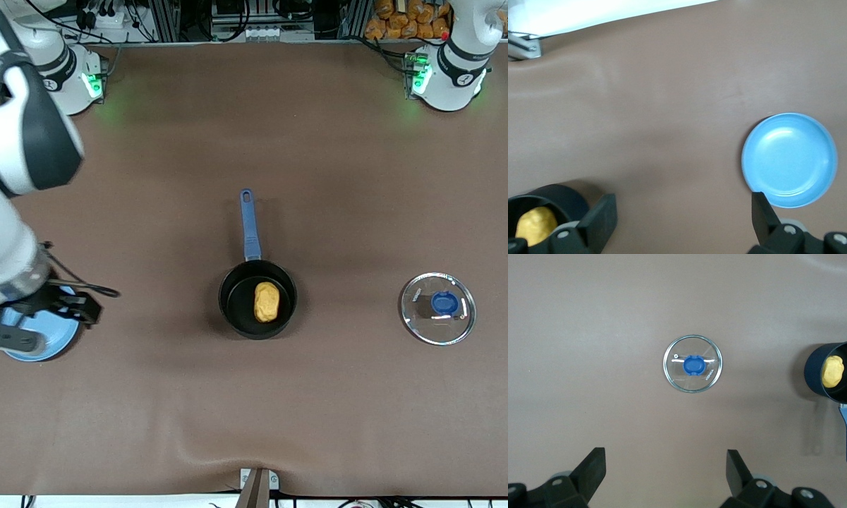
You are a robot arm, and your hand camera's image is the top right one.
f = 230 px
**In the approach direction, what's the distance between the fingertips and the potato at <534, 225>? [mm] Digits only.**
255

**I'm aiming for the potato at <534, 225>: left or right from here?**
left

